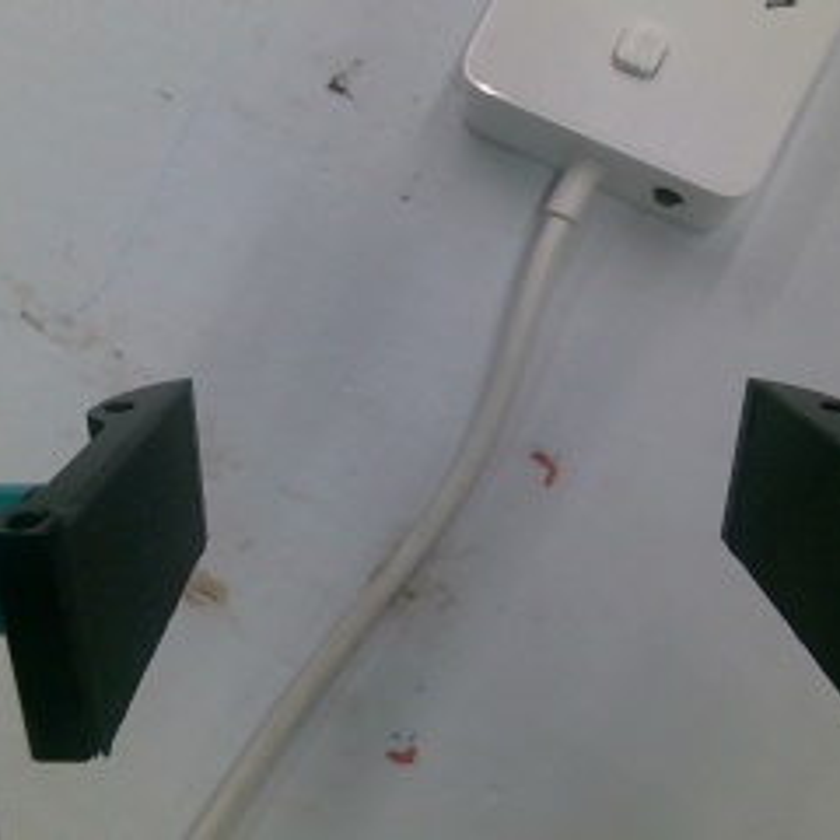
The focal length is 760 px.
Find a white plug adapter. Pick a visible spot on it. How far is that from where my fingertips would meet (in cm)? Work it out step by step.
Where the fingertips would meet: pixel (464, 470), depth ≈ 11.4 cm
White plug adapter: pixel (652, 85), depth ≈ 20.0 cm
Forward = object depth - fingertip depth = 20.0 - 11.4 = 8.6 cm
Right of the fingertips ≈ 5.7 cm
Down from the fingertips ≈ -9.6 cm
Straight-line distance = √(forward² + right² + down²) = √(8.6² + 5.7² + (-9.6)²) = 14.1 cm
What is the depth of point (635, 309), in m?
0.23
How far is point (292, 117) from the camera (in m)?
0.24
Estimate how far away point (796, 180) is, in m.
0.22
